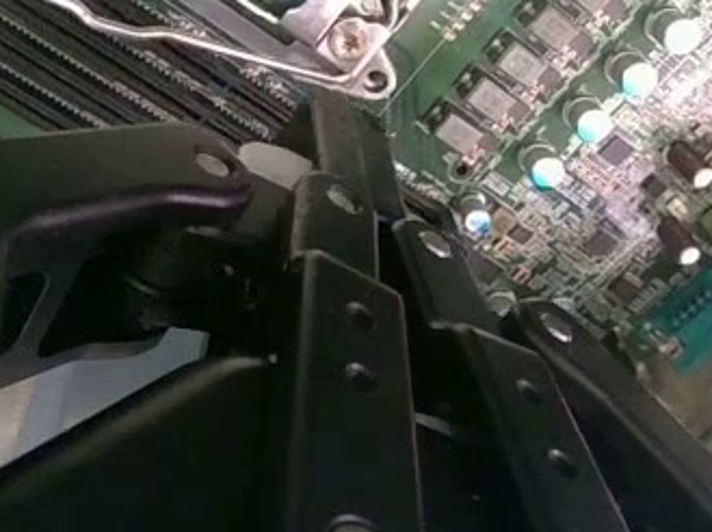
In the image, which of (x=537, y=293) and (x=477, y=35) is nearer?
(x=477, y=35)

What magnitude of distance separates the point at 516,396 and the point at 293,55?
11.9 cm

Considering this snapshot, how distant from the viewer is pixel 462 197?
0.218 m

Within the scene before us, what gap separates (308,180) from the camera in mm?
121

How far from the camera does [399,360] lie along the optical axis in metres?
0.090

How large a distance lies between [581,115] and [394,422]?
0.138 metres

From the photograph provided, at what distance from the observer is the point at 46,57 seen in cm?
18.4

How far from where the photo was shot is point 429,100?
0.202m

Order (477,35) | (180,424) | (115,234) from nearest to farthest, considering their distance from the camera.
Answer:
(180,424) → (115,234) → (477,35)

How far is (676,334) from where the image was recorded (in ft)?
0.792

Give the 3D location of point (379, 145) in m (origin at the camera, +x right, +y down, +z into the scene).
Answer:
(0.004, -0.021, 0.149)

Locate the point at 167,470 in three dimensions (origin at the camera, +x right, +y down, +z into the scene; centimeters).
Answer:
(-1.6, 1.7, 7.2)

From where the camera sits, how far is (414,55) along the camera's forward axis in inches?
7.69

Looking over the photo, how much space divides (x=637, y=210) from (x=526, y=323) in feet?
0.389

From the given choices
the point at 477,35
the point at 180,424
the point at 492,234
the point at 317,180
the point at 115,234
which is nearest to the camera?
the point at 180,424

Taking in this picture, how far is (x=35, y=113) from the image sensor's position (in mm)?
192

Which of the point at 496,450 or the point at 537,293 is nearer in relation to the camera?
the point at 496,450

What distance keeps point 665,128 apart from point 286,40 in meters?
0.096

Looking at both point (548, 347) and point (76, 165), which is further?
point (548, 347)

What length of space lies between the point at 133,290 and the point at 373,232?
0.034m

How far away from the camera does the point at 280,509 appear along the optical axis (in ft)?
0.219

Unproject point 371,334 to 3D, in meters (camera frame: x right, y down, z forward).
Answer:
(0.001, 0.007, 0.092)
